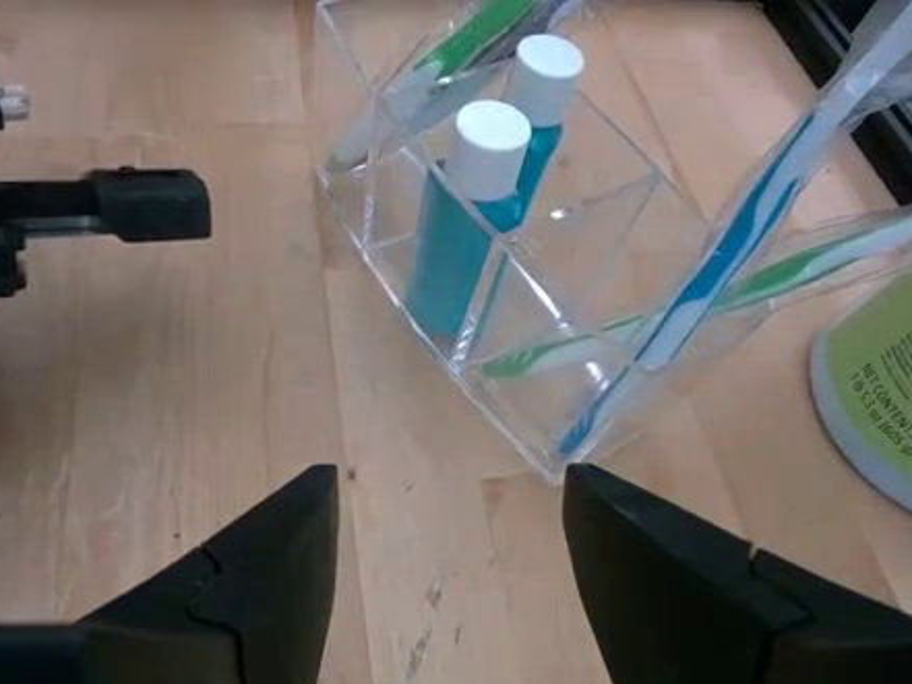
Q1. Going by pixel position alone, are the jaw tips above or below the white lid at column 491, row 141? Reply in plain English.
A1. The jaw tips appear below the white lid at column 491, row 141 in the picture.

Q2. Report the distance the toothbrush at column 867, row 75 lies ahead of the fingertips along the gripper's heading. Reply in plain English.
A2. Estimated 5.3 cm.

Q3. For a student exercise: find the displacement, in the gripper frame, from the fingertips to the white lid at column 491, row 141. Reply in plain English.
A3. 1.9 cm to the right, 5.1 cm up and 10.7 cm forward.

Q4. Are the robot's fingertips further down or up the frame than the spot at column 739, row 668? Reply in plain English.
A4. In the frame, the robot's fingertips appear further up.

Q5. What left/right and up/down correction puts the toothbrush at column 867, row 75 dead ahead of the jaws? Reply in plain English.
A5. Needs 8.8 cm to the right and 6.6 cm up to point at the toothbrush at column 867, row 75.

